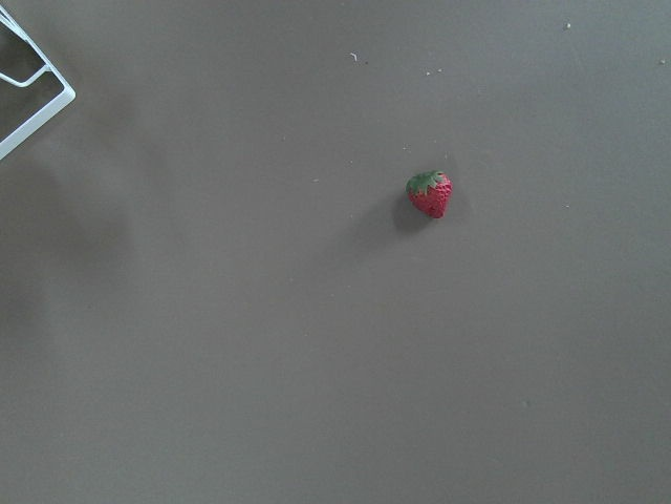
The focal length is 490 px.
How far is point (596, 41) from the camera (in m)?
0.393
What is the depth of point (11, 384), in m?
0.370
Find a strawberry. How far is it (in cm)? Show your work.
Pixel: (430, 189)
Endpoints: (406, 184), (448, 198)
Size in pixels = √((448 - 406)² + (198 - 184)²) = 44 px
Actual size ≈ 3.2 cm
Distance = focal length × actual size / size in pixels = 490 × 3.2 / 44 = 35.6 cm
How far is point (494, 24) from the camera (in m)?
0.394
